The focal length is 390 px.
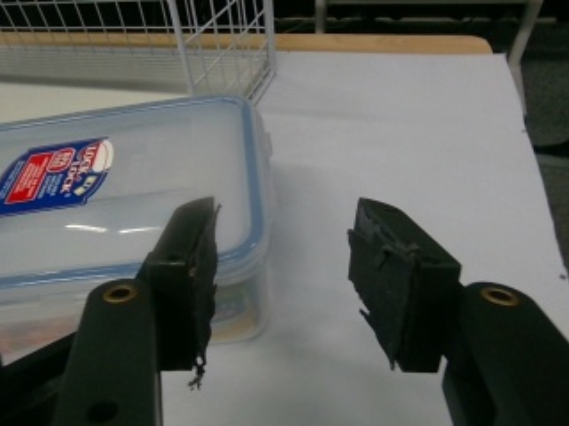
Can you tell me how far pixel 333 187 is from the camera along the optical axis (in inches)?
10.06

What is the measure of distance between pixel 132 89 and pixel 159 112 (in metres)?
0.153

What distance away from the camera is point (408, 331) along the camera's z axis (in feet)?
0.256

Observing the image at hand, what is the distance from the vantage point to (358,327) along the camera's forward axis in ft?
0.609

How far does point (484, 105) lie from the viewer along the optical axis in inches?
12.36

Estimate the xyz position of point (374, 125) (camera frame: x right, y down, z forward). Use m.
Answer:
(0.068, -0.067, 0.303)

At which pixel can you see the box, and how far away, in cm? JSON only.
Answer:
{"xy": [47, 258], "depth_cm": 14.4}

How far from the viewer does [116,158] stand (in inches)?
7.33

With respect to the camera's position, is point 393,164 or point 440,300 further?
point 393,164

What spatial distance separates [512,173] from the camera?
10.13 inches

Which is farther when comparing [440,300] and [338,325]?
[338,325]

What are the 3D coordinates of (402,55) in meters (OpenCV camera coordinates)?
(0.113, -0.151, 0.383)

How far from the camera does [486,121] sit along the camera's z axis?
0.980 ft

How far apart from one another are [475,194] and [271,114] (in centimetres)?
16.4

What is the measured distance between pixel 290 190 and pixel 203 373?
5.06 inches

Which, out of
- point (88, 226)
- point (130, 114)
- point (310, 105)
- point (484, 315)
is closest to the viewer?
point (484, 315)

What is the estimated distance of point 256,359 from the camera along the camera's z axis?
0.176 metres

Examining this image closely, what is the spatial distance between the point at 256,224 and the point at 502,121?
23.5 cm
